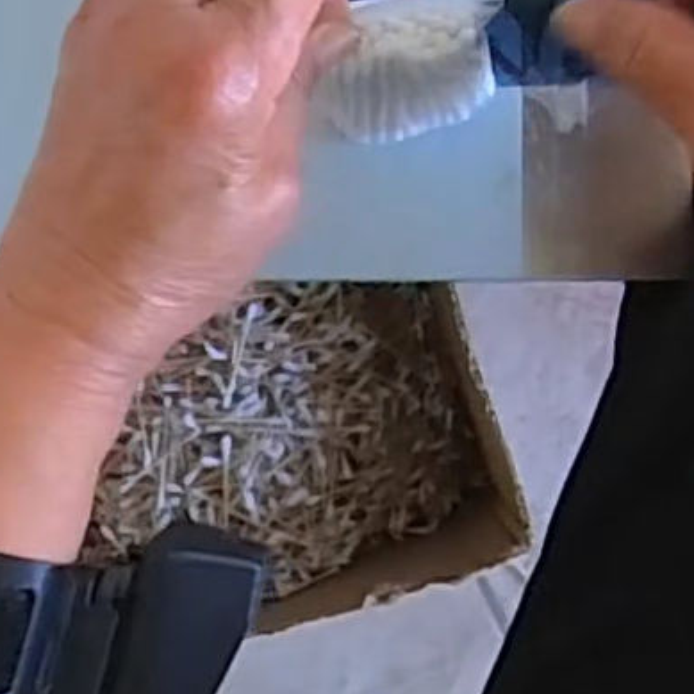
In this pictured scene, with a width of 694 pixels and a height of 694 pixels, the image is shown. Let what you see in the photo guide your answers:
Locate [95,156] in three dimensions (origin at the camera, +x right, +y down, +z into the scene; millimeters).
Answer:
(-59, -45, 252)

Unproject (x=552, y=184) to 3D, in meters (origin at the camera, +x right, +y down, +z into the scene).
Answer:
(0.068, -0.055, 0.374)

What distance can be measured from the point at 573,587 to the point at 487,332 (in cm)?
49.2

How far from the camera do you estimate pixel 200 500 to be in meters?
0.734

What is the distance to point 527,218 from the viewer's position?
37.4 cm

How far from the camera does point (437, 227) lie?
0.378m

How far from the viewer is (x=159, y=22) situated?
9.41 inches

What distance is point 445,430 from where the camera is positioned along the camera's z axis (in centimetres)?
78.6

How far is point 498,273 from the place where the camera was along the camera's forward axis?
0.376 m

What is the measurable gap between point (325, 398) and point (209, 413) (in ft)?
0.263

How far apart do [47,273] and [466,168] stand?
16.7 cm

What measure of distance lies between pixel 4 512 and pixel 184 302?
6.4 cm

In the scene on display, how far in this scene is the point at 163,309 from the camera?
0.867ft

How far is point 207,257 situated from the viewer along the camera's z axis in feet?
0.859

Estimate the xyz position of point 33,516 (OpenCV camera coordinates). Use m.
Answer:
(-0.072, 0.038, 0.253)

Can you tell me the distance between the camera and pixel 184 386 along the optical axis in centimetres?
73.1

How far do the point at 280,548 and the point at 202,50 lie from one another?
53.9cm

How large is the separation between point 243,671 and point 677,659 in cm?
56.8
